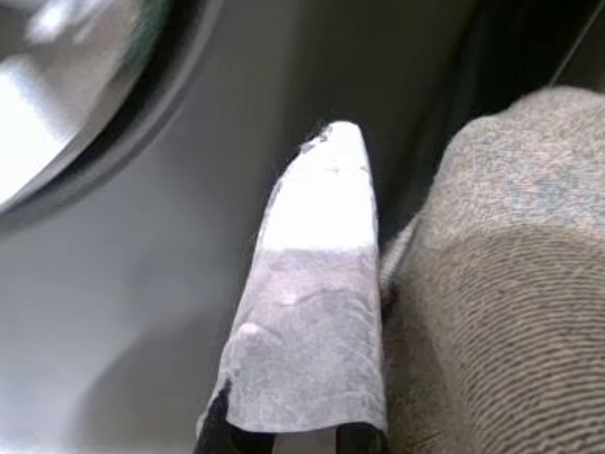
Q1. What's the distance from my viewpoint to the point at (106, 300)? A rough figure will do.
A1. From the lens, the point at (106, 300) is about 45 centimetres away.

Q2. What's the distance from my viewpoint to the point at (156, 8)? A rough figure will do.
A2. From the lens, the point at (156, 8) is about 26 centimetres away.

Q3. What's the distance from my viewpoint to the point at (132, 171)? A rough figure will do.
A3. From the lens, the point at (132, 171) is about 35 centimetres away.

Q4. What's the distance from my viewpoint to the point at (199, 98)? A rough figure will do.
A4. From the lens, the point at (199, 98) is about 30 centimetres away.

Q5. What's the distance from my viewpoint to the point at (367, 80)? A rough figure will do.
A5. From the lens, the point at (367, 80) is about 30 centimetres away.

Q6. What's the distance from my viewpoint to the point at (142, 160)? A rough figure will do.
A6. From the lens, the point at (142, 160) is about 34 centimetres away.

